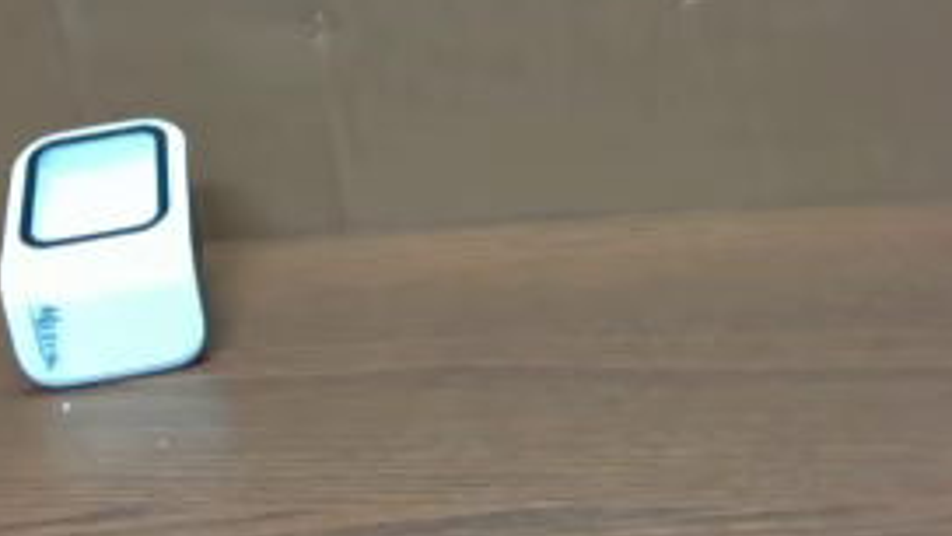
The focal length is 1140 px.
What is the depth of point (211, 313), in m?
0.59
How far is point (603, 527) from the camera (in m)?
0.40
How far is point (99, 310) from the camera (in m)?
0.52
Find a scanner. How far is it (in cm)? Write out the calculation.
Pixel: (103, 253)
Edges: (1, 266), (195, 243)
Size in pixels = sqrt((195 - 1)^2 + (266 - 243)^2) = 195 px
Physical size ≈ 8.9 cm
Depth = focal length * physical size / size in pixels = 1140 * 8.9 / 195 = 52.0 cm
